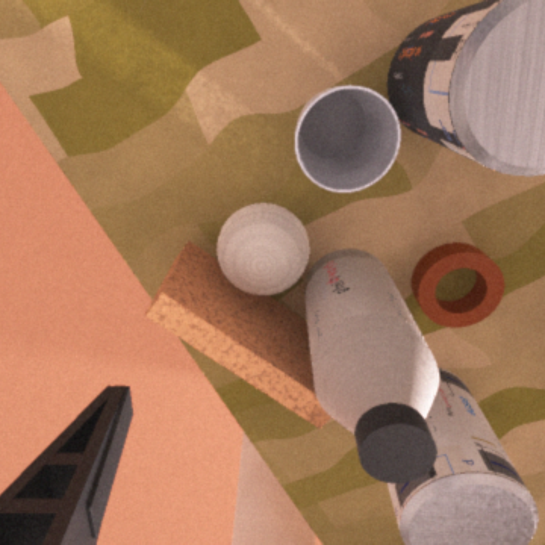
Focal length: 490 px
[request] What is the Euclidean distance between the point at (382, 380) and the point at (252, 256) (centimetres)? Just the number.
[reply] 10
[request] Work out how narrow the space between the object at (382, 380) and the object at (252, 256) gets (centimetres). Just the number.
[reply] 1
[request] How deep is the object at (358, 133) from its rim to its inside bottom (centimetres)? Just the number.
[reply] 7
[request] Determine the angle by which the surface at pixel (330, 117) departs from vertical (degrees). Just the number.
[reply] 90
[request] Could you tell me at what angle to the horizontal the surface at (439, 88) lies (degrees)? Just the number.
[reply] 90
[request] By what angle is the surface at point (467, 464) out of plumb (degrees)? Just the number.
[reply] 0
